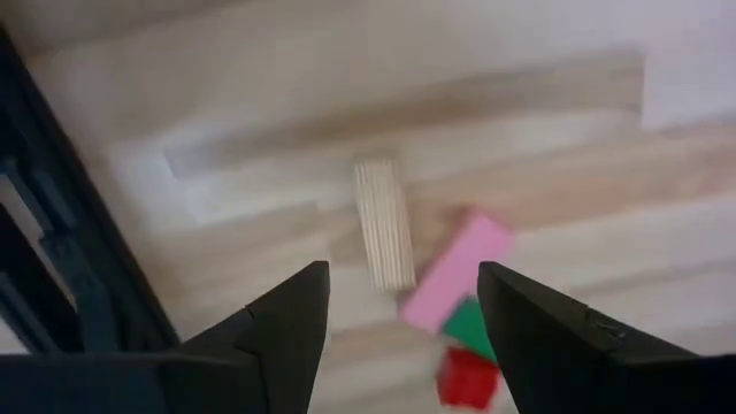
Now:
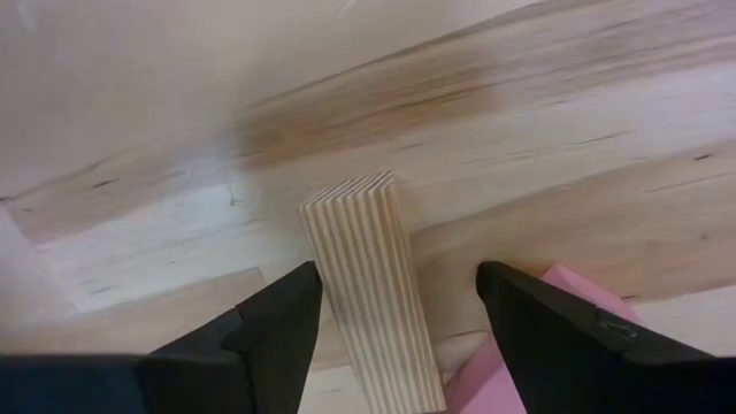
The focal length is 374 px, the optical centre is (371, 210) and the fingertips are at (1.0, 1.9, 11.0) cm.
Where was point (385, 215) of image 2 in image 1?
[395, 175]
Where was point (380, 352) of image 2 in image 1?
[383, 251]
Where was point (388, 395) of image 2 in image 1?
[384, 273]
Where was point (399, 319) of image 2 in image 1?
[396, 235]
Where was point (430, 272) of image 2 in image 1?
[414, 207]
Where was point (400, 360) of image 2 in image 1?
[396, 253]
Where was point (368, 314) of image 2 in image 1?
[380, 232]
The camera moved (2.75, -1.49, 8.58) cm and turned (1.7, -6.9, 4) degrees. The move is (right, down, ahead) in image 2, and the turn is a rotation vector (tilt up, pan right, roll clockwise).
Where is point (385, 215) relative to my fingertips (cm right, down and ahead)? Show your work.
In image 1: (395, 175)
Lens distortion: small
Corrected for the turn = (395, 175) rotated by (-1.7, 6.9, -4) degrees = (438, 183)
Disparity in x = 438 - 385 = 53 px
Pixels from centre = 438 - 371 = 67 px
Depth = (focal length × move right - pixels from centre × move ahead) / disparity = (374 × 2.75 - 67 × 8.58) / 53 = (1028.5 - 574.86) / 53 = 453.64 / 53 = 8.6 cm
Right of the camera = (x - centre x) × depth / focal length = (385 - 371) × 8.6 / 374 = 0.3 cm
Down from the camera = (y - centre y) × depth / focal length = (215 - 210) × 8.6 / 374 = 0.1 cm
Offset = (right, down, depth) - fingertips = (0.3, 0.1, 8.6) - (1.0, 1.9, 11.0) = (-0.7, -1.8, -2.4) cm
Between the fingers? no
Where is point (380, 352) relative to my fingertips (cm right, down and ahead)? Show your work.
In image 1: (383, 251)
Lens distortion: small
Corrected for the turn = (383, 251) rotated by (-1.7, 6.9, -4) degrees = (432, 260)
Disparity in y = 260 - 352 = -92 px
Pixels from centre = 260 - 210 = 50 px
Depth = (focal length × move down - pixels from centre × move ahead) / disparity = (374 × (-1.49) - 50 × 8.58) / (-92) = (-557.26 - 429) / (-92) = -986.26 / (-92) = 10.7 cm
Right of the camera = (x - centre x) × depth / focal length = (380 - 371) × 10.7 / 374 = 0.3 cm
Down from the camera = (y - centre y) × depth / focal length = (352 - 210) × 10.7 / 374 = 4.1 cm
Offset = (right, down, depth) - fingertips = (0.3, 4.1, 10.7) - (1.0, 1.9, 11.0) = (-0.7, 2.2, -0.3) cm
Between the fingers? no
